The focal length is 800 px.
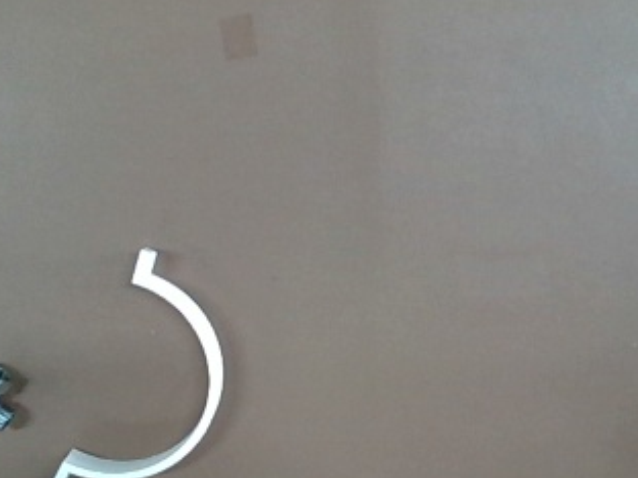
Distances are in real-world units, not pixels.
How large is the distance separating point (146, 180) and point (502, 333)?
291mm

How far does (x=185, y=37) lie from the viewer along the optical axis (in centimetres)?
59.1

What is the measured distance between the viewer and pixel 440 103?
1.943 ft

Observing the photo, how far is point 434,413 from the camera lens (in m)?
0.60

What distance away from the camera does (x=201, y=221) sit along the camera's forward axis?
59.7 cm

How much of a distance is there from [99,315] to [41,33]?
0.21 metres

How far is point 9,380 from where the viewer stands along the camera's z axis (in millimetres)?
602

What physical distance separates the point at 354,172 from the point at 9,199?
0.26 meters

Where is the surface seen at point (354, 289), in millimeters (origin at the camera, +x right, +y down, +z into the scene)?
(27, 39, 599)

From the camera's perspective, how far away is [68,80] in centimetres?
59.2

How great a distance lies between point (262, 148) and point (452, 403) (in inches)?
9.50

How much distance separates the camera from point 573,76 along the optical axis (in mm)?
591

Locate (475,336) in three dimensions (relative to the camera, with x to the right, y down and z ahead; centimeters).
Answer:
(12.0, 7.5, 60.0)

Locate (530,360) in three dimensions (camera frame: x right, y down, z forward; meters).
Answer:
(0.163, 0.094, 0.601)

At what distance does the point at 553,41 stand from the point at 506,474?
329 millimetres

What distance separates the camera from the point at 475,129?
59.3 cm

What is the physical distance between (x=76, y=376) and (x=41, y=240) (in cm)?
10.6

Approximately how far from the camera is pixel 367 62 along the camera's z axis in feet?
1.94
